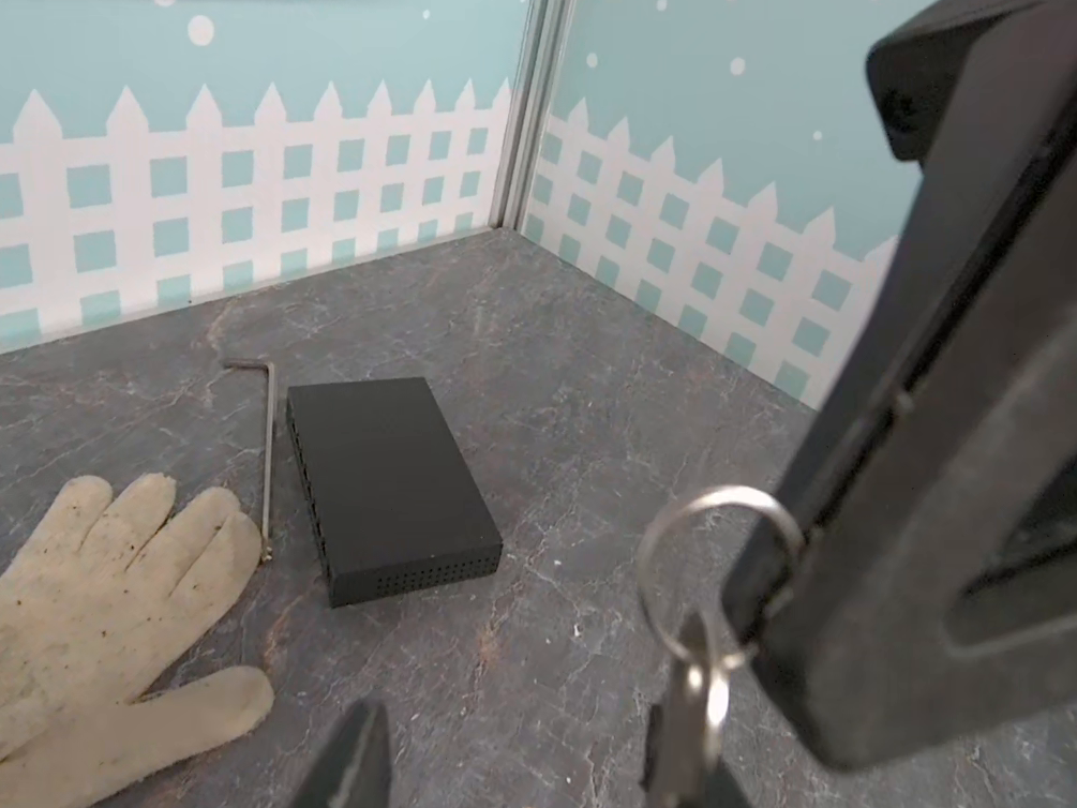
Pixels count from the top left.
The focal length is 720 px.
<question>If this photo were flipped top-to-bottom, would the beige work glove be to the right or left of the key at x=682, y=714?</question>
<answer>left</answer>
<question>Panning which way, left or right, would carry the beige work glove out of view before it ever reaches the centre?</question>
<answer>right</answer>
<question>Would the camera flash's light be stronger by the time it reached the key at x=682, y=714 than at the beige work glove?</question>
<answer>yes</answer>
